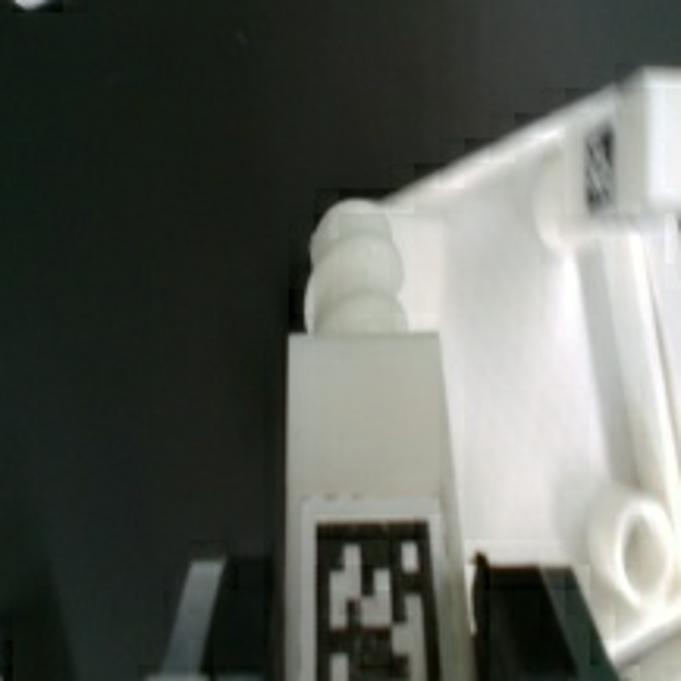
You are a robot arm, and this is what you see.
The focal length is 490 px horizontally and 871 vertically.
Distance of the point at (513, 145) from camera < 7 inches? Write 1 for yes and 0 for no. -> 0
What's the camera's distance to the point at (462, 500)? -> About 10.9 inches.
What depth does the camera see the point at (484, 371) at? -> About 10.9 inches.
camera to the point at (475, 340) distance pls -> About 10.9 inches.
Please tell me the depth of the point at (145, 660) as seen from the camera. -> About 10.2 inches.
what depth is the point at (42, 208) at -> About 10.1 inches.
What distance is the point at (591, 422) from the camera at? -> About 11.2 inches.
